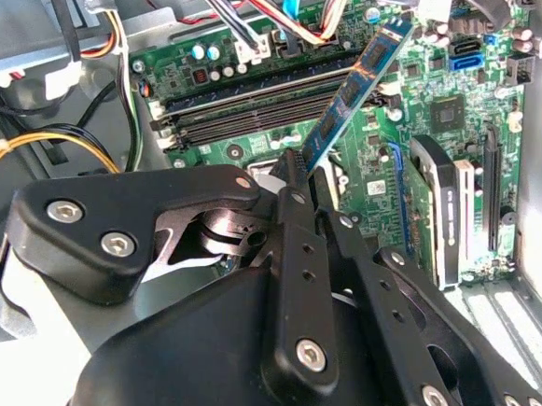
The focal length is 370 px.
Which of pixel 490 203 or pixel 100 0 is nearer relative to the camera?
pixel 100 0

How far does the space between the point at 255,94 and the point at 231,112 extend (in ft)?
0.07

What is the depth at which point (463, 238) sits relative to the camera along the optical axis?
11.07 inches

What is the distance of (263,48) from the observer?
0.680 feet

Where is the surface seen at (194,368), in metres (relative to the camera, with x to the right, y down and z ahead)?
(-0.013, 0.028, 0.063)

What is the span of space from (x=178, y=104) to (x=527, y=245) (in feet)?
0.91

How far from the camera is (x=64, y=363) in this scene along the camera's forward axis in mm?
66

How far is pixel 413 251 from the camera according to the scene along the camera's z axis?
0.27 metres

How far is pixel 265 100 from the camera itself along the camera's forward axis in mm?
241

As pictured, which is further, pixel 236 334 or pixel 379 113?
pixel 379 113

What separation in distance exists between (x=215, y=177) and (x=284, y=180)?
0.04 m

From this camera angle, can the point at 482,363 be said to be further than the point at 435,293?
No

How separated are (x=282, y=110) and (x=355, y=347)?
186mm

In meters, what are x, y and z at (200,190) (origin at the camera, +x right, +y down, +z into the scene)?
(-0.020, -0.003, 0.104)

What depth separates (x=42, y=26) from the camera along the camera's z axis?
164 mm

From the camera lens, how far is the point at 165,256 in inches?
4.12

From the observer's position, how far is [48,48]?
164 mm

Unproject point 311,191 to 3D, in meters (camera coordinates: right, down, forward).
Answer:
(0.017, -0.005, 0.159)

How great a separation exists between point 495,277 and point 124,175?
0.32 meters

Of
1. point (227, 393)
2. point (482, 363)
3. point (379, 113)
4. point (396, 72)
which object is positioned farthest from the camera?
point (379, 113)

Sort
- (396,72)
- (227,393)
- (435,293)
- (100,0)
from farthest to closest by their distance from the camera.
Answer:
(396,72)
(100,0)
(435,293)
(227,393)

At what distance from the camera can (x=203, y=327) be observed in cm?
7.1

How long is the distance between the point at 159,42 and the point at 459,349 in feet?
0.77
